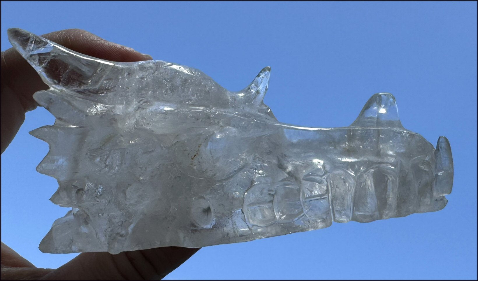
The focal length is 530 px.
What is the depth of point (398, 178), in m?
0.159
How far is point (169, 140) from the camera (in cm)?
16.2
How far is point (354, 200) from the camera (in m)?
0.159
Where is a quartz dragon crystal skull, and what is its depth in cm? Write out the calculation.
Location: (212, 159)
Endpoints: (31, 132), (450, 186)
Apparent size = √((450 − 31)² + (186 − 132)²) = 422 px
Actual size ≈ 13.0 cm
Depth = focal length × actual size / apparent size = 530 × 13.0 / 422 = 16.3 cm
